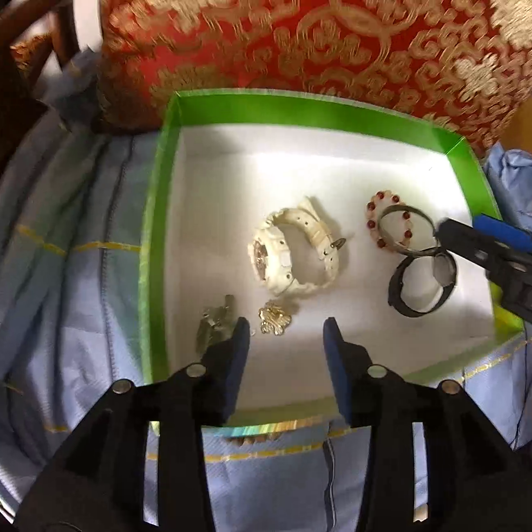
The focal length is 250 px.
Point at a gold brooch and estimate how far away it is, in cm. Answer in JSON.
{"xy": [273, 320], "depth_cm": 16.5}
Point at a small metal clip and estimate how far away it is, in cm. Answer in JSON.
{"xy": [215, 323], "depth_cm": 15.8}
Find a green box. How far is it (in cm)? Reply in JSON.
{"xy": [244, 109], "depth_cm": 16.1}
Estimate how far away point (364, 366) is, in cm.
8.2
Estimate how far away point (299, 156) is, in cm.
21.9
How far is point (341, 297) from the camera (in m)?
0.19
